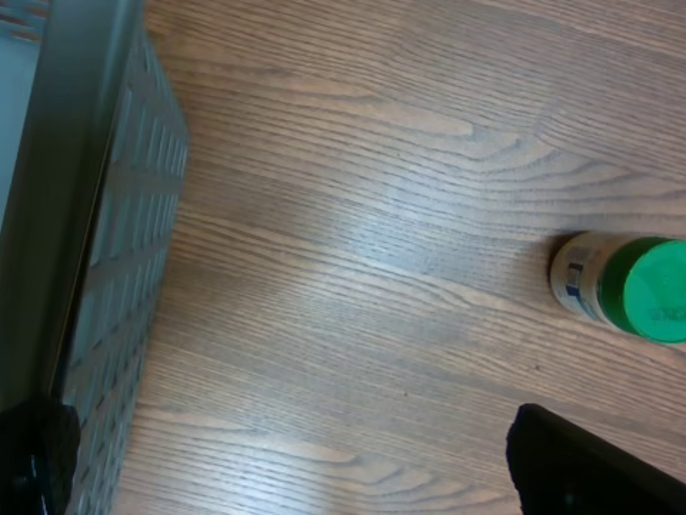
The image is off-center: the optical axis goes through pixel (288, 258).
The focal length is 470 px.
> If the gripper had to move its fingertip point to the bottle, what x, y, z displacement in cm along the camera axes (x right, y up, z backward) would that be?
(22.2, 1.8, -19.0)
